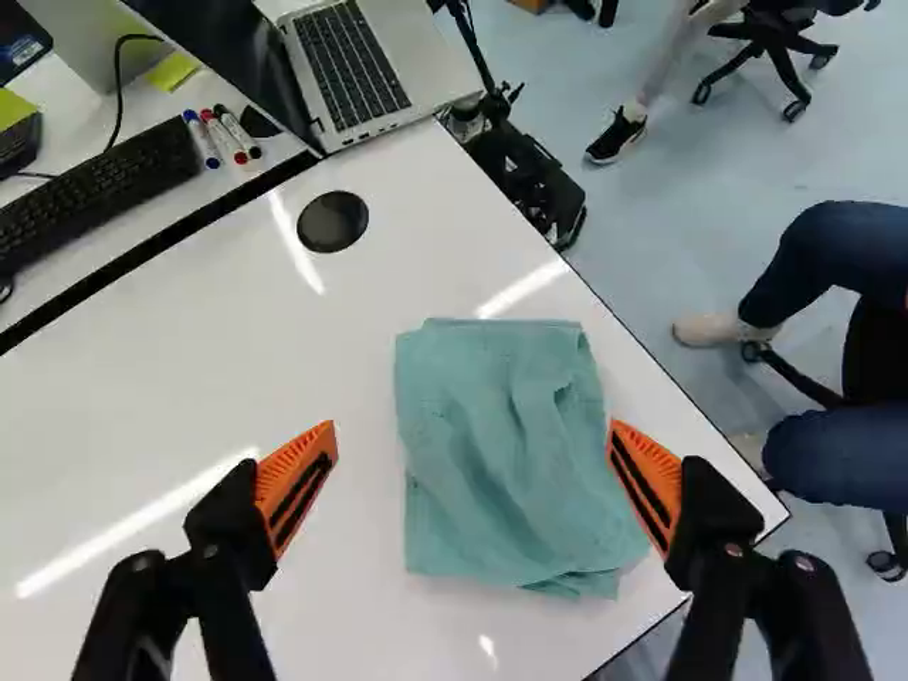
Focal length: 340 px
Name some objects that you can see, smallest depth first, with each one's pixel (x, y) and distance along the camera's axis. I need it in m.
1. teal folded cloth: [502, 423], 0.284 m
2. black keyboard: [358, 84], 0.452 m
3. silver laptop: [365, 70], 0.460 m
4. yellow sticky note: [170, 73], 0.517 m
5. beige shoe: [711, 329], 1.050 m
6. black office chair: [775, 29], 1.244 m
7. black sneaker: [622, 134], 1.282 m

